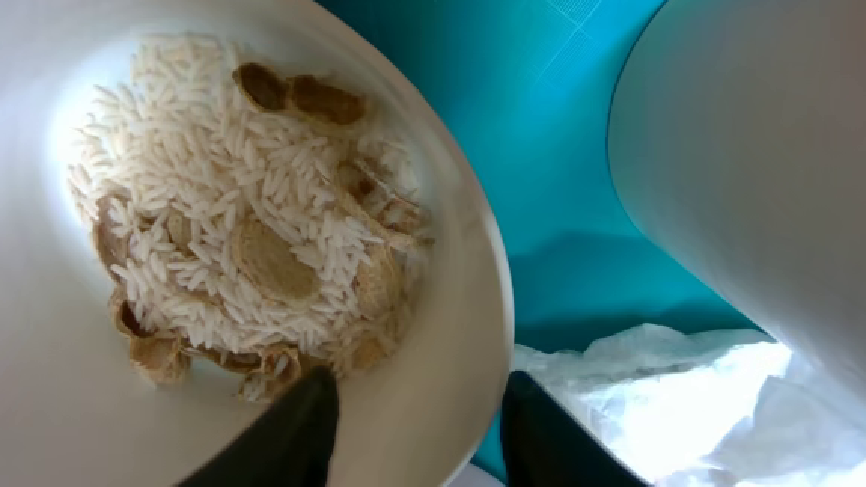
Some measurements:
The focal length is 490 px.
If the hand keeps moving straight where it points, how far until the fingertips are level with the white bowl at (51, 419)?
0.9cm
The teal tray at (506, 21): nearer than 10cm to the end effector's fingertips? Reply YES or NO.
YES
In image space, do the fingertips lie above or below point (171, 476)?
above
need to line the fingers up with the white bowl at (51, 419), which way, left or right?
left
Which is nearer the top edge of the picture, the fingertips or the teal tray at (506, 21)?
the teal tray at (506, 21)
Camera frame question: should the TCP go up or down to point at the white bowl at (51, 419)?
down
